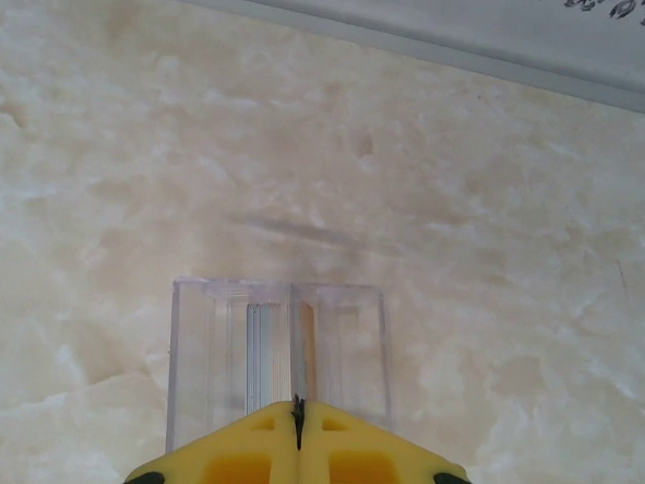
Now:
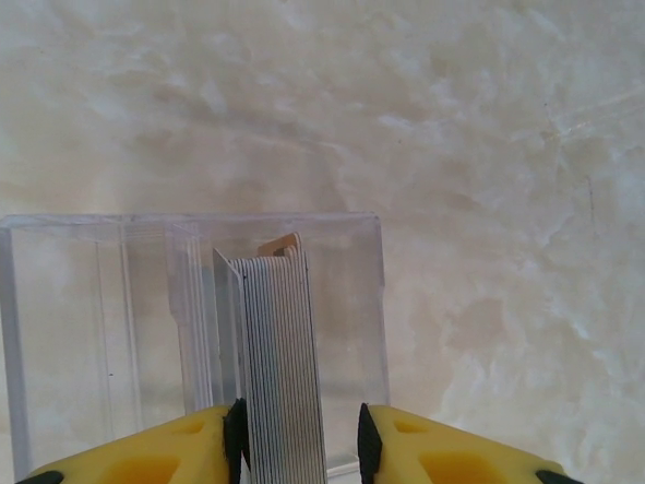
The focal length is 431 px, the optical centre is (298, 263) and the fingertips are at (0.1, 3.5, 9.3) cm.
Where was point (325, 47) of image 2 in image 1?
[388, 182]
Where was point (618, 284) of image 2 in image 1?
out of view
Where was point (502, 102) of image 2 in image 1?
[527, 207]
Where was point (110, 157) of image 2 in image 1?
[255, 255]
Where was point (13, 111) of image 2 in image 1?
[208, 231]
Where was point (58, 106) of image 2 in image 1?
[229, 227]
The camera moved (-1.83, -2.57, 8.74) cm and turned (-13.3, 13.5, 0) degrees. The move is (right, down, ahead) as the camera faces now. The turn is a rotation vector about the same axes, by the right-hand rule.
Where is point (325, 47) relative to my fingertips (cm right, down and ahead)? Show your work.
In image 1: (388, 182)
Lens distortion: small
Without the rotation = (388, 182) rotated by (13.3, -13.5, 0) degrees = (287, 74)
Shift in x = 287 - 325 = -38 px
Pixels from centre = 287 - 298 = -11 px
Depth = (focal length * move right - pixels from centre * move ahead) / shift = (431 * (-1.83) - (-11) * 8.74) / (-38) = (-788.73 - (-96.14)) / (-38) = -692.59 / (-38) = 18.2 cm
Right of the camera = (x - centre x) * depth / focal length = (325 - 298) * 18.2 / 431 = 1.1 cm
Down from the camera = (y - centre y) * depth / focal length = (47 - 263) * 18.2 / 431 = -9.1 cm
Offset = (right, down, depth) - fingertips = (1.1, -9.1, 18.2) - (0.1, 3.5, 9.3) = (1.0, -12.6, 8.9) cm
If I closed now, would that point be between the fingertips? no
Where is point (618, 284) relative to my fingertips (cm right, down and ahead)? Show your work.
In image 1: out of view, so can't triangulate
Estimated depth ≈ 24.7 cm
Right of the camera ≈ 18.6 cm
Down from the camera ≈ 1.2 cm
Offset = (right, down, depth) - fingertips = (18.6, 1.2, 24.7) - (0.1, 3.5, 9.3) = (18.5, -2.3, 15.4) cm
If I closed now, would that point be between the fingertips? no
